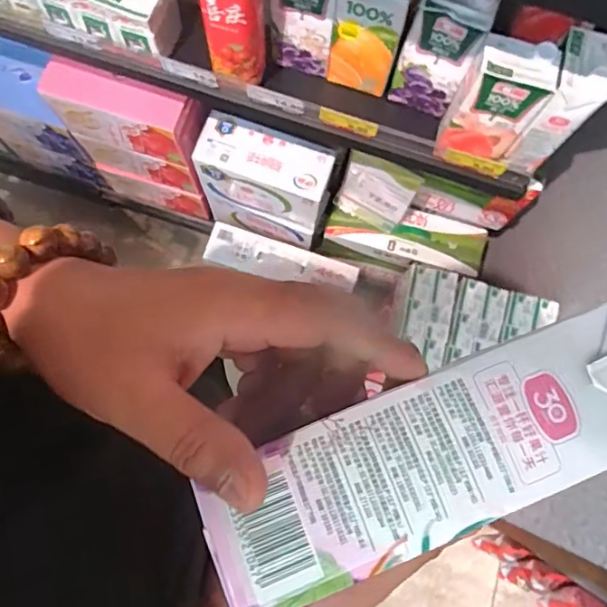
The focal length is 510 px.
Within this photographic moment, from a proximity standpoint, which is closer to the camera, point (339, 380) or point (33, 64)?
point (339, 380)

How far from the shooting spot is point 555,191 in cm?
101.8

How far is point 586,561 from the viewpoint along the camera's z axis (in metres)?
0.634

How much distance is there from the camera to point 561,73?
0.593m

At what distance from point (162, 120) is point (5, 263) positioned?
0.780 m

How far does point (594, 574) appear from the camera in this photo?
0.634 m

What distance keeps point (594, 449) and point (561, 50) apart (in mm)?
568

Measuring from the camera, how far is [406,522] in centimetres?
19.3

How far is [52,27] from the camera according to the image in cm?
76.9

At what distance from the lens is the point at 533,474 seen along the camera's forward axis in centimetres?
19.8

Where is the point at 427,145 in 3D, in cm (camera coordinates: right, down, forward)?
(18.5, -23.6, 75.7)

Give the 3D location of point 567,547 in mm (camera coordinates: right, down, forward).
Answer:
(341, 315, 673)

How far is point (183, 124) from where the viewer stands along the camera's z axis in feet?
3.065

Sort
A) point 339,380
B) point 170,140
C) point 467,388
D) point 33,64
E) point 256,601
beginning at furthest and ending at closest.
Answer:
point 33,64 → point 170,140 → point 339,380 → point 467,388 → point 256,601

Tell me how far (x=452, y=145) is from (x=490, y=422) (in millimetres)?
620

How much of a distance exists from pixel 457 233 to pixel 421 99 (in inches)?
16.52

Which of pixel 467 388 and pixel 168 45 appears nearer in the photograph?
pixel 467 388

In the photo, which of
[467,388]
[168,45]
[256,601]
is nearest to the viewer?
[256,601]

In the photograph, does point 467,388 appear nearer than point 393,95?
Yes

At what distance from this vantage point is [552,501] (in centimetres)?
75.1

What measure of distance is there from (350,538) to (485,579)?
4.199 ft

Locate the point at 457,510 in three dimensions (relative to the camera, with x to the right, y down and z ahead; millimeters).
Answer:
(58, 78, 194)

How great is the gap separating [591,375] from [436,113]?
657 millimetres
